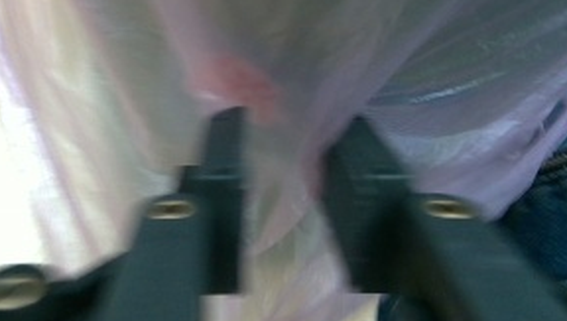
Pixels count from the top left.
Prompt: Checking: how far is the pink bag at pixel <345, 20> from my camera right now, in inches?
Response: 3.5 in.

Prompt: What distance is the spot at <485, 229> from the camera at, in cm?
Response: 7.0 cm.

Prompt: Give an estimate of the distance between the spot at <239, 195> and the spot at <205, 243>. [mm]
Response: 12 mm.

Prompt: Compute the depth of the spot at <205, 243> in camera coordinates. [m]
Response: 0.072 m.

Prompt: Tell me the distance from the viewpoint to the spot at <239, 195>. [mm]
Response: 80 mm.

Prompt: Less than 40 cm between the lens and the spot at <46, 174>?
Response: Yes.

